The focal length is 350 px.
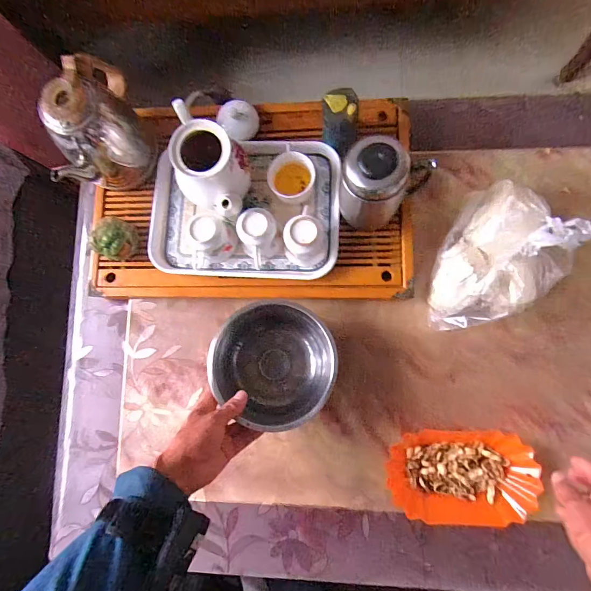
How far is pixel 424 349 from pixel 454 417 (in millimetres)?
116

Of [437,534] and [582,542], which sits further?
[437,534]

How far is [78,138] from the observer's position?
1.688 feet

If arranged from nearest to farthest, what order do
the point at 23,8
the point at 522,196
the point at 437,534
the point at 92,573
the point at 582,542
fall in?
the point at 92,573
the point at 582,542
the point at 522,196
the point at 437,534
the point at 23,8

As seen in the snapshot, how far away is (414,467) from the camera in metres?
0.547

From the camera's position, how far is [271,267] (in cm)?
57.4

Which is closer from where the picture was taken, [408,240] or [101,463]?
[408,240]

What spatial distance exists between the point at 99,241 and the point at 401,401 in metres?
0.561

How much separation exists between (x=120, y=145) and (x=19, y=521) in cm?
98.8

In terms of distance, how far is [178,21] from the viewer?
1.211 meters

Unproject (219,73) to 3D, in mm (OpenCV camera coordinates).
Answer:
(-299, -878, 1369)

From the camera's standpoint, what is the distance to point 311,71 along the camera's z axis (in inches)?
55.01

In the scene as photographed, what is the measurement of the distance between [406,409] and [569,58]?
1229mm

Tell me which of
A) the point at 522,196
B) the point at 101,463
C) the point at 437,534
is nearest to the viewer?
the point at 522,196

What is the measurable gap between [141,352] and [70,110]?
39.3 cm

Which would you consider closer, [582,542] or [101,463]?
[582,542]

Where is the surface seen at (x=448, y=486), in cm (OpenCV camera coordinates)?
(23.6, 29.5, 53.3)

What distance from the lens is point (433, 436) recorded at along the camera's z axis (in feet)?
1.789

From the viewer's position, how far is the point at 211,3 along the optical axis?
120.4 centimetres

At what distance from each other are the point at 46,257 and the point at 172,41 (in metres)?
0.885

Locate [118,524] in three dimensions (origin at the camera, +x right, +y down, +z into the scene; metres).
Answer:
(-0.173, 0.224, 0.338)

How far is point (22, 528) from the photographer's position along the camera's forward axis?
89.7 centimetres

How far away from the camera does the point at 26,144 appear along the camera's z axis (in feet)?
3.068
